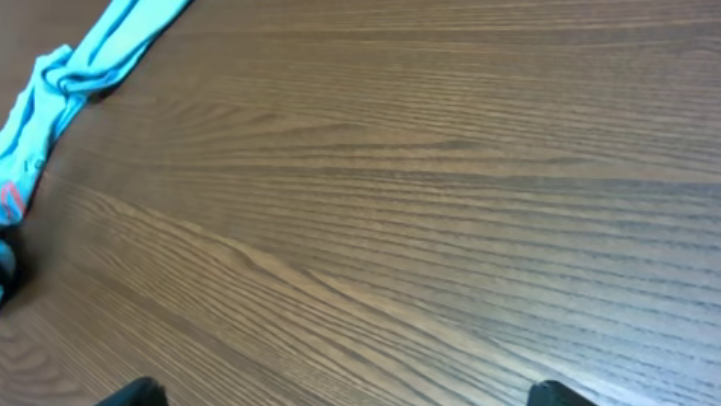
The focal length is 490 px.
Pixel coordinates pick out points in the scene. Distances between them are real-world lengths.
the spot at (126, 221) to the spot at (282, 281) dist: 20.6 centimeters.
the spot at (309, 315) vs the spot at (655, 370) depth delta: 9.7 centimeters.
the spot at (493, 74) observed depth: 35.5 centimeters.
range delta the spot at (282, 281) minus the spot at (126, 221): -11.1 centimeters.
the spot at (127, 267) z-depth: 43.8 centimeters.
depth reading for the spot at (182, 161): 47.0 centimeters.
